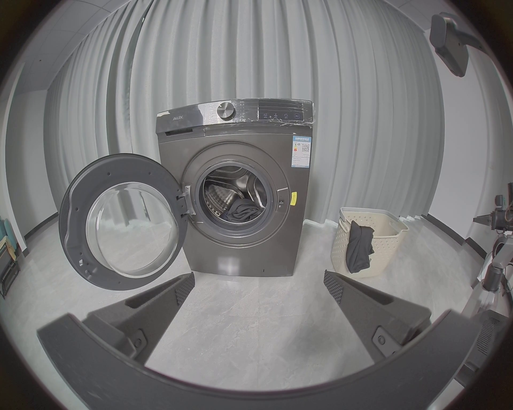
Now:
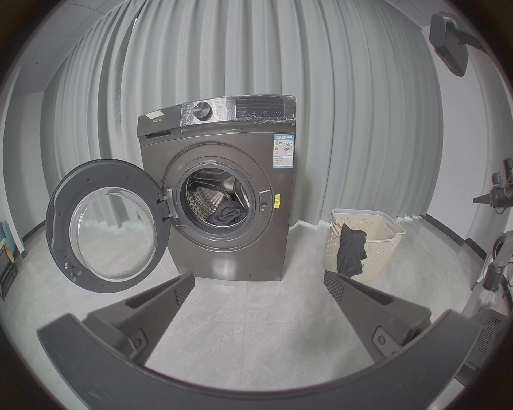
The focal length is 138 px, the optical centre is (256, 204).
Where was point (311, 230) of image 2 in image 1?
[317, 229]
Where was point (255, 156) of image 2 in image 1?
[275, 156]
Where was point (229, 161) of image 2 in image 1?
[249, 160]
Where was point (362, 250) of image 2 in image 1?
[369, 245]
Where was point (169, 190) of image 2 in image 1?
[187, 187]
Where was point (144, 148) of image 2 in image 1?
[163, 145]
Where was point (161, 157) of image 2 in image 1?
[181, 154]
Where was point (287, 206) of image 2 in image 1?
[302, 203]
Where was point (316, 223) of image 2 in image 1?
[322, 221]
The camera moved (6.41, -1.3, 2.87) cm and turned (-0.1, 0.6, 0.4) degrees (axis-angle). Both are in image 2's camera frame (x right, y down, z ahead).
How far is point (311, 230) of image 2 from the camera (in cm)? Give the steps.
In image 1: (317, 229)
Lens distortion: small
Corrected for the turn = (317, 229) rotated by (0.1, -0.6, -0.4) degrees = (315, 228)
Disparity in x = 315 - 311 = 4 px, too small to triangulate
Depth by eye ≈ 117.3 cm
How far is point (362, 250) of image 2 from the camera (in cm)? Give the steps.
In image 1: (369, 245)
Lens distortion: too large to triangulate
Depth by eye ≈ 48.7 cm
